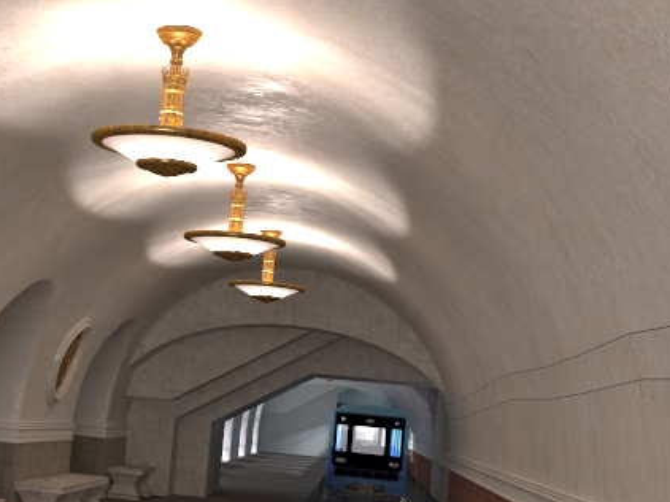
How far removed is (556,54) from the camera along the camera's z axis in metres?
6.08

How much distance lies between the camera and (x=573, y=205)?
7531 mm

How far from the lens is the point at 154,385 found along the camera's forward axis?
24.1 m

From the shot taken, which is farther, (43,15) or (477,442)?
(477,442)

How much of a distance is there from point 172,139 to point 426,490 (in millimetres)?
25318

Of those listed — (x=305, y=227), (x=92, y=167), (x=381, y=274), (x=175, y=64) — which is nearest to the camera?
(x=175, y=64)

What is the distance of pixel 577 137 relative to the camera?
6.67 m

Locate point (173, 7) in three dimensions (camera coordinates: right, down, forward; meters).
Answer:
(-0.98, -1.49, 8.57)

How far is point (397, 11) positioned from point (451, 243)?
542cm

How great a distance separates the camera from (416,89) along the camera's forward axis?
856cm

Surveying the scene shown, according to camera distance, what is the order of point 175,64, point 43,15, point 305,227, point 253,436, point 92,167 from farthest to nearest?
point 253,436, point 305,227, point 92,167, point 175,64, point 43,15

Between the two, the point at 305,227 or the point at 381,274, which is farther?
the point at 381,274

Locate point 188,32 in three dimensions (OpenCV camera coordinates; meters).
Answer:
(-0.94, -1.40, 8.99)

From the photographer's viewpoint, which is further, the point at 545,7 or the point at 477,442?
the point at 477,442

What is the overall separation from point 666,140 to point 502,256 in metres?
5.14

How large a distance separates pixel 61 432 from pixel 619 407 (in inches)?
480

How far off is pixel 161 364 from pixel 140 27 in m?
15.6

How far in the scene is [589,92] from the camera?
19.8 ft

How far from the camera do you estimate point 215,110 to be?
11.4 metres

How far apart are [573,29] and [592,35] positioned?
160 millimetres

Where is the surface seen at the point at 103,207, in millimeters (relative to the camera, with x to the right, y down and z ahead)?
(-2382, -454, 14414)

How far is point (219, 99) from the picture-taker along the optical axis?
1105 centimetres

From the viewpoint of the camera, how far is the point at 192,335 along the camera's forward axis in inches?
938
